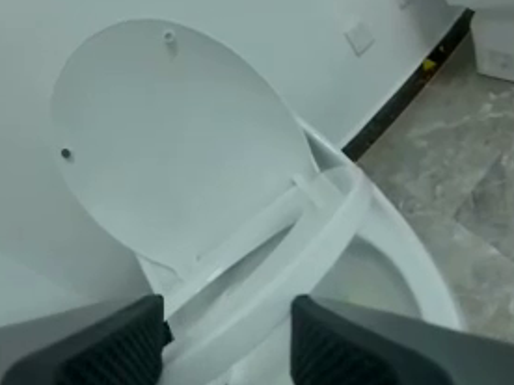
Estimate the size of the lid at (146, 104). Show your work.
Physical size ≈ 37.7 cm
Opposite edges: (95, 35), (237, 226)
Size in pixels = √((237 - 95)² + (226 - 35)²) = 238 px
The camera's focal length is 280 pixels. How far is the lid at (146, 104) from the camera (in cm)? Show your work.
Distance = focal length · physical size / size in pixels = 280 · 37.7 / 238 = 44.4 cm
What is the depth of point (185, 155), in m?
0.435
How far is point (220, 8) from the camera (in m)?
0.656
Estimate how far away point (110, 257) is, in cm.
83.7
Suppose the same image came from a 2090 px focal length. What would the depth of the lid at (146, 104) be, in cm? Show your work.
Distance = focal length · physical size / size in pixels = 2090 · 37.7 / 238 = 331.1 cm
